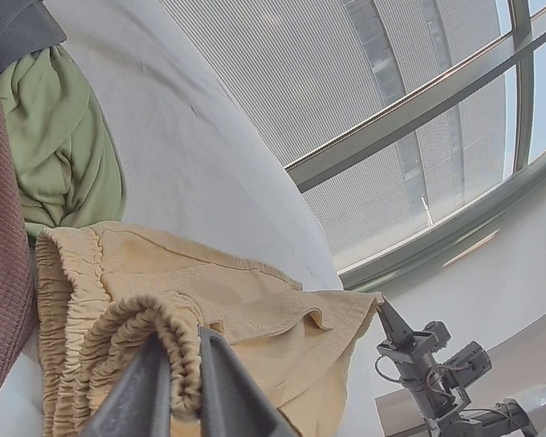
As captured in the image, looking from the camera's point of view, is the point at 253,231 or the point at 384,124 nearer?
the point at 253,231

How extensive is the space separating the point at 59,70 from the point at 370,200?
180.6 cm

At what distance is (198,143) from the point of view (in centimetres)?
40.8

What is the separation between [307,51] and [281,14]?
198mm

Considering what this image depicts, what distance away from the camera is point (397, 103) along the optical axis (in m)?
1.44

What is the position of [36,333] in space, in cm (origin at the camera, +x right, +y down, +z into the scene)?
(-9.6, 5.5, 9.2)

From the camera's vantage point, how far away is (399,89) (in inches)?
55.07

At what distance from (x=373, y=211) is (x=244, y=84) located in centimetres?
114.8

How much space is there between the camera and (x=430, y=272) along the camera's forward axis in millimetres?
2099

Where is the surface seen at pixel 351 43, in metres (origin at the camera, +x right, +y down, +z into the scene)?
(0.387, -0.745, 1.161)

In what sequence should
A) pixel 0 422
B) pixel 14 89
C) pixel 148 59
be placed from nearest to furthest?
pixel 0 422 → pixel 14 89 → pixel 148 59

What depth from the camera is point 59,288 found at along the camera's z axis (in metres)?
0.10

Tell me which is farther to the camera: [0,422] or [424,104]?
[424,104]

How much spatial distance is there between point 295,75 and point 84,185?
4.098 ft

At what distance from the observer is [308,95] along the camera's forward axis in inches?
50.80

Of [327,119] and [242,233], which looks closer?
[242,233]

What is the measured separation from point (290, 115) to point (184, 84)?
36.11 inches

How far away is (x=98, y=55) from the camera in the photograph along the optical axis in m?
0.23

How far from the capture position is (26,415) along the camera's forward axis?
7.6 centimetres

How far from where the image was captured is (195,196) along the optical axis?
1.055ft

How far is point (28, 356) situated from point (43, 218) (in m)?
0.07

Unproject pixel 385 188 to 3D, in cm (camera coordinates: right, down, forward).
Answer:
(67.9, -16.3, 174.5)

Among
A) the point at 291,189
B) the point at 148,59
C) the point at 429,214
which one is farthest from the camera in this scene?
the point at 429,214
